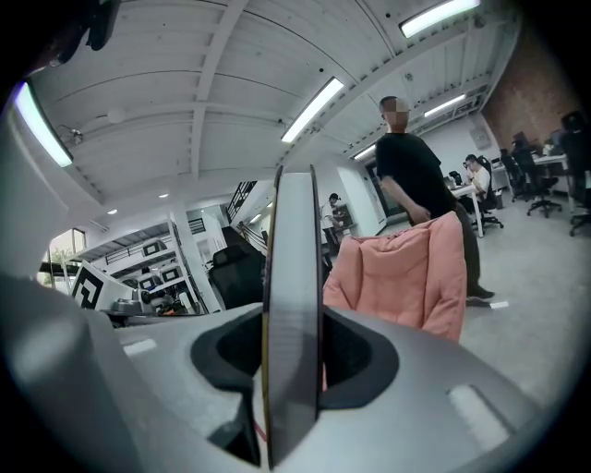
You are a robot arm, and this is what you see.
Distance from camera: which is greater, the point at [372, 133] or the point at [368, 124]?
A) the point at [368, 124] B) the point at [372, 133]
B

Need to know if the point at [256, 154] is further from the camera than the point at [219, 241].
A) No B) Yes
A

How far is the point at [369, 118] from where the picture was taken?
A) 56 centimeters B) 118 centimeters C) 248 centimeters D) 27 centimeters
C

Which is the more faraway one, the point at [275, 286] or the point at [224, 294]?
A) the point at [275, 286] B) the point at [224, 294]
B

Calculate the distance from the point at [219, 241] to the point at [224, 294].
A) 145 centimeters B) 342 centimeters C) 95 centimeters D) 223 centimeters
B

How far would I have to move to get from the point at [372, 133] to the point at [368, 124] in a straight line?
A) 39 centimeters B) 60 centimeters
B

